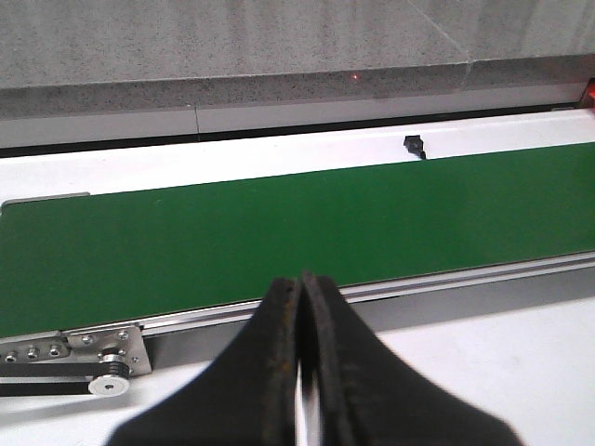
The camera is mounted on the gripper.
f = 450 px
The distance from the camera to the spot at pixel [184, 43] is 63.9 cm.
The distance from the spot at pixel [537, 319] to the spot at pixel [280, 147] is 36.7 cm.
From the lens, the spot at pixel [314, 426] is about 10.5 cm away.
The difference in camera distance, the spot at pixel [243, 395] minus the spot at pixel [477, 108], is -62.4 cm.
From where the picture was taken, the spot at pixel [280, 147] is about 62.5 cm away.
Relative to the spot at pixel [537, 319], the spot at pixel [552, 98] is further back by 28.0 cm.
